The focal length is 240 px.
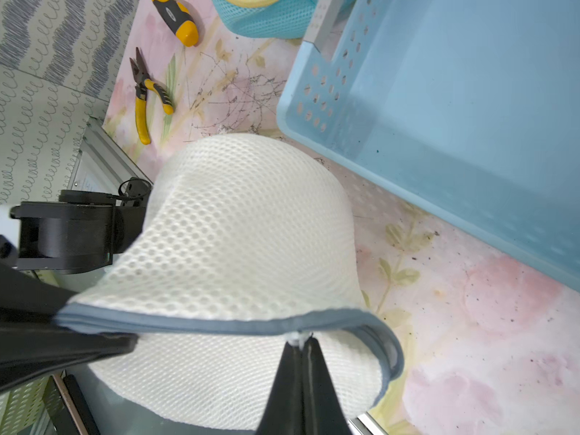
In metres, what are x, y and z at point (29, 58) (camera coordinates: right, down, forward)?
(-0.434, -0.247, 0.418)

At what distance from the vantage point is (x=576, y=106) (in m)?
0.167

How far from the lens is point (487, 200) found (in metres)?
0.193

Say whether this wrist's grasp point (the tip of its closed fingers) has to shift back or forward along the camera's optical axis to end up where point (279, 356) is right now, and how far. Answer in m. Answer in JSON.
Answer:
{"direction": "forward", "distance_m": 0.033}

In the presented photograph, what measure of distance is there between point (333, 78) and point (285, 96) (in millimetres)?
57

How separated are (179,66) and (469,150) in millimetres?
408

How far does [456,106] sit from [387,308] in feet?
0.599

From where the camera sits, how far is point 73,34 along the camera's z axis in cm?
43.8

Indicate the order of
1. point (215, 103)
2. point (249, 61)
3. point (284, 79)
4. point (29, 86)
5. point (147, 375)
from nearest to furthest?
point (147, 375) < point (284, 79) < point (249, 61) < point (215, 103) < point (29, 86)

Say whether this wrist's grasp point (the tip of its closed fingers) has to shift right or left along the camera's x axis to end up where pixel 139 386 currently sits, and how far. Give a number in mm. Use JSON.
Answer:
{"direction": "left", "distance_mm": 81}

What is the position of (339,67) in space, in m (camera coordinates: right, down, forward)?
(0.046, -0.127, 0.217)

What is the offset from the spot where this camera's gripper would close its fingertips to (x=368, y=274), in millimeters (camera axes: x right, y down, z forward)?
(75, 4, 148)

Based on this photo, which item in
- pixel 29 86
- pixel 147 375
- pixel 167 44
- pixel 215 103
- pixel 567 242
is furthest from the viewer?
pixel 29 86

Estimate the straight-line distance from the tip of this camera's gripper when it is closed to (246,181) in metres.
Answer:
0.073

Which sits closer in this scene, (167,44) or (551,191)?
(551,191)

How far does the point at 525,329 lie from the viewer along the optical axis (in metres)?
0.185

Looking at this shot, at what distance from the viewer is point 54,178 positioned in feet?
1.768

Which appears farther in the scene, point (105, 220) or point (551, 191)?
point (105, 220)

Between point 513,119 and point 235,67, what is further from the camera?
point 235,67

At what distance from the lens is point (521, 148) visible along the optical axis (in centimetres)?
18.3

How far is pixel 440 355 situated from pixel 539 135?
7.34 inches

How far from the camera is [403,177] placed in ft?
0.738

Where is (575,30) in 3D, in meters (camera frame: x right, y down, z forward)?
(0.209, -0.127, 0.166)

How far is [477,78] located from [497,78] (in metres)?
0.013

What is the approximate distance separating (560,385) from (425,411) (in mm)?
102

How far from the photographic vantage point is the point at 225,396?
0.144m

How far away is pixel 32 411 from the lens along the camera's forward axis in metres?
0.546
